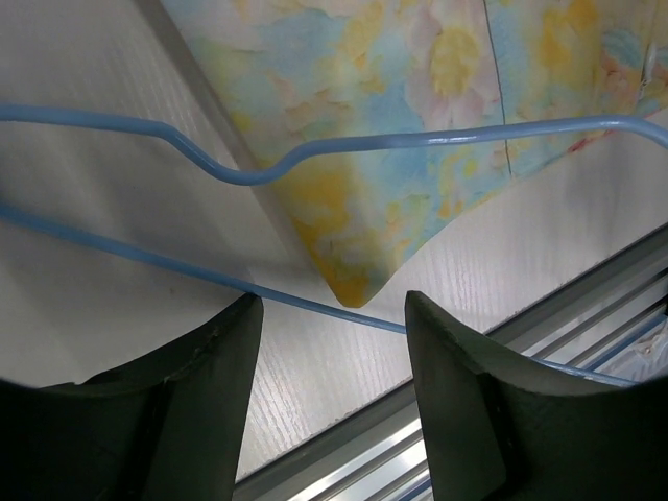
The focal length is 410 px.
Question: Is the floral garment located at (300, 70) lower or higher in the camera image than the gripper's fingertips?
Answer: Higher.

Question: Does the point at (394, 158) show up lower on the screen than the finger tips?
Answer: No.

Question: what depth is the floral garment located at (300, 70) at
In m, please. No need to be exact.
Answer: 0.12 meters.

